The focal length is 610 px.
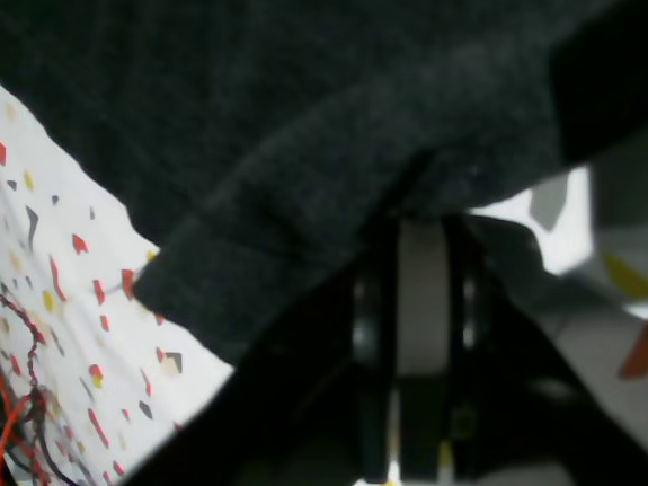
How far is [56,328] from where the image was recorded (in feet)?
0.967

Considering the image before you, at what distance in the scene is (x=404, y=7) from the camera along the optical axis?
0.362ft

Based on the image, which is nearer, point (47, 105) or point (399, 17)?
point (399, 17)

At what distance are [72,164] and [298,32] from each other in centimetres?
12.9

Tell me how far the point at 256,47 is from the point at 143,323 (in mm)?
117

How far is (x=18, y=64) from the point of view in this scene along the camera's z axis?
231 mm

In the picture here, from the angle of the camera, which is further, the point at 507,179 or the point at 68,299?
the point at 68,299

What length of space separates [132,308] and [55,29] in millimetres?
89

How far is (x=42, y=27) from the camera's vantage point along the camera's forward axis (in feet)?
0.684

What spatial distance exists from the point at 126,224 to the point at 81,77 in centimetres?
4.5

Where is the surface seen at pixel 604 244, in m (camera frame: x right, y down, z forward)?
(0.044, 0.000, 0.092)

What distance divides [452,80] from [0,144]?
0.762ft

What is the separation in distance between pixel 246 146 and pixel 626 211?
0.088 metres

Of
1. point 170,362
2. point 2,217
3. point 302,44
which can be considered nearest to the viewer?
point 302,44

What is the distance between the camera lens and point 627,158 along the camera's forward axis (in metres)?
0.087

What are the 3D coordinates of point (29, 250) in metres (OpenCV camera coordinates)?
(-0.126, 0.005, 0.290)

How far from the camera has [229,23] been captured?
141 mm

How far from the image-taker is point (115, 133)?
19.1 cm

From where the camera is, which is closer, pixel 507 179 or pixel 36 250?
pixel 507 179

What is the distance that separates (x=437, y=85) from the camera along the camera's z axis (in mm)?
103

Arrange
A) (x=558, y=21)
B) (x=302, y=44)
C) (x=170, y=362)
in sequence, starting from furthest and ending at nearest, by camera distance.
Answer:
(x=170, y=362)
(x=302, y=44)
(x=558, y=21)

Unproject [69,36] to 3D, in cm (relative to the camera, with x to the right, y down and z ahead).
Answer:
(-7.2, -5.9, 19.7)

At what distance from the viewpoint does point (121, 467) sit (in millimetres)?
284
